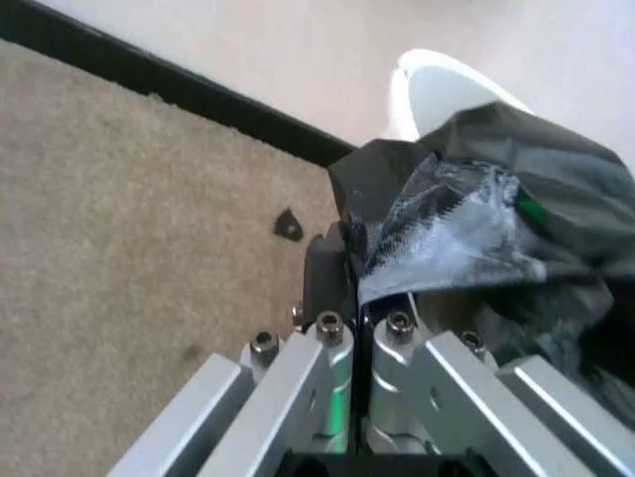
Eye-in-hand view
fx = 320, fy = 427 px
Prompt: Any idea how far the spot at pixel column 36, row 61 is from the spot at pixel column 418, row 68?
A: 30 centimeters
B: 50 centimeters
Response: B

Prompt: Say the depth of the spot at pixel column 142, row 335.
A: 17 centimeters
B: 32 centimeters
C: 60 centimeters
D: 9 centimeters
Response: B

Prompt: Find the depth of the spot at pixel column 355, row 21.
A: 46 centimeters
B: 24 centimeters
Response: A

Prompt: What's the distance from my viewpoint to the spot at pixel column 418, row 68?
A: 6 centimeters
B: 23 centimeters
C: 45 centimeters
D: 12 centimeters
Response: B

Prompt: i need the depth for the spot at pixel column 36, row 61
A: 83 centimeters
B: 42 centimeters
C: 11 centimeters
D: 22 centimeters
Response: B

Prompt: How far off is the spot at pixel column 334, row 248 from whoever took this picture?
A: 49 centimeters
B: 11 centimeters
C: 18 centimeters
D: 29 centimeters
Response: B

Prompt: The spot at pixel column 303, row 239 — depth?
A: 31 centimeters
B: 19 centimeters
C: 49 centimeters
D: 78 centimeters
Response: C

